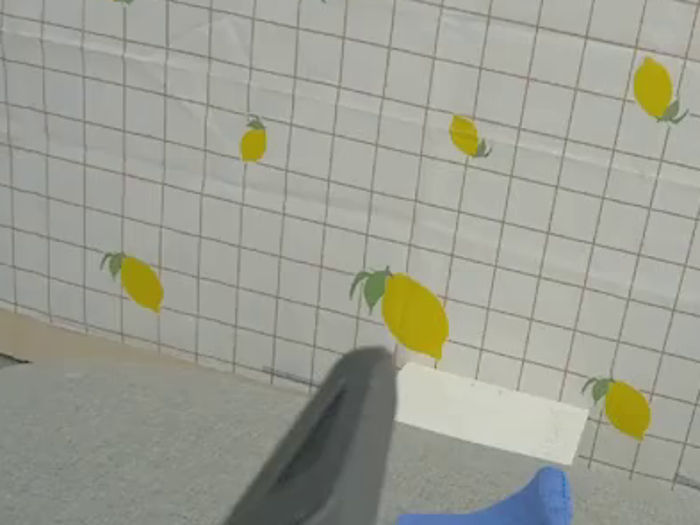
Going straight from the surface at (262, 401) to the surface at (93, 408) covers 0.084m.
The estimated depth of the surface at (105, 355) from the camera is 1.196m.
Measured from the camera, the surface at (134, 66) is 1.044m away.
distance from the surface at (105, 355) to the surface at (134, 66) is roughly 0.376m
Taking depth into account, the surface at (22, 406) and the surface at (276, 25) are 0.592m apart.
